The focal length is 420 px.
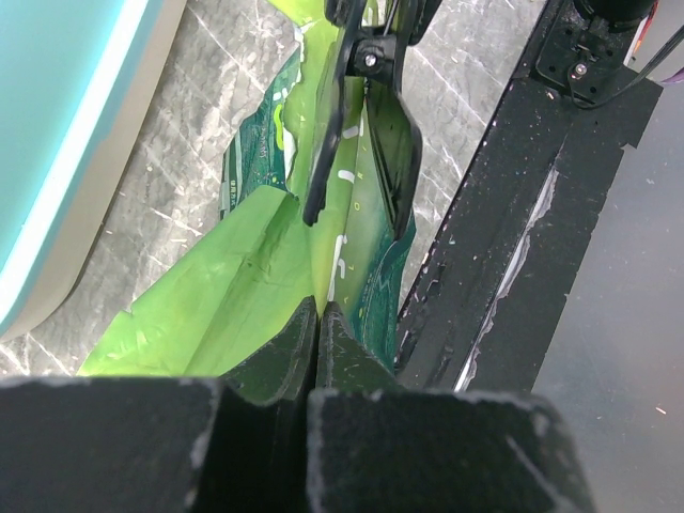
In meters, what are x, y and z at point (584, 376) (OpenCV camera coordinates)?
(0.193, 0.093, 0.329)

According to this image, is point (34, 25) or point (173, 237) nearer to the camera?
point (34, 25)

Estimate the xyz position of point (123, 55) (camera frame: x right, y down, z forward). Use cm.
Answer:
(-12.8, -12.1, 24.4)

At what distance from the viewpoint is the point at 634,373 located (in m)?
0.332

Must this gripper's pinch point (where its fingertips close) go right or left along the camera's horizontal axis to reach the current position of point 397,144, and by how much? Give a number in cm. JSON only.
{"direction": "right", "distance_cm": 2.0}

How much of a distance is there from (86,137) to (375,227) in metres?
0.178

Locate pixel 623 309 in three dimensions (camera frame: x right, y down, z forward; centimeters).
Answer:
(23.2, 4.1, 33.9)

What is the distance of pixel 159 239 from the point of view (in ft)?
1.070

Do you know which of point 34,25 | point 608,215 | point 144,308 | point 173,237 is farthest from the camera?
point 608,215

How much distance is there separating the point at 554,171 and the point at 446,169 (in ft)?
0.301

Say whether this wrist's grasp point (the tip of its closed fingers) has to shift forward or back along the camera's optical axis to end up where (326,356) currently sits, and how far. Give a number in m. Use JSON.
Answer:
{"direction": "back", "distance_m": 0.057}

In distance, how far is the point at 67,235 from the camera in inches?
10.08

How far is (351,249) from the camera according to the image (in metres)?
0.174

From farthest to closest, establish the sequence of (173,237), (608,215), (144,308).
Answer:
(608,215) → (173,237) → (144,308)

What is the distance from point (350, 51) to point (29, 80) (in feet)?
0.644

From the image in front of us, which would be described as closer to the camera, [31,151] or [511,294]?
[31,151]

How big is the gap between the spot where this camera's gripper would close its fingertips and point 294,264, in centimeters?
3.6

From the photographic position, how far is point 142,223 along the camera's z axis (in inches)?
12.87

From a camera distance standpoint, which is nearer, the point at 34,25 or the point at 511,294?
the point at 34,25

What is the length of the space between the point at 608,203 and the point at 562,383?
0.511ft

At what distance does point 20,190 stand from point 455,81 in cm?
32.7

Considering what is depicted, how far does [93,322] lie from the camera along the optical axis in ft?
1.030

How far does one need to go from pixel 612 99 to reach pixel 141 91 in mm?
389

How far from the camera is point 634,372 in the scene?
1.090 ft

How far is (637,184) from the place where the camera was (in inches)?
13.98

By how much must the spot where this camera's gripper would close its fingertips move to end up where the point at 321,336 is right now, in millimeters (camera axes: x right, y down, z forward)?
(1, 2, -41)

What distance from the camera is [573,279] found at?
0.339m
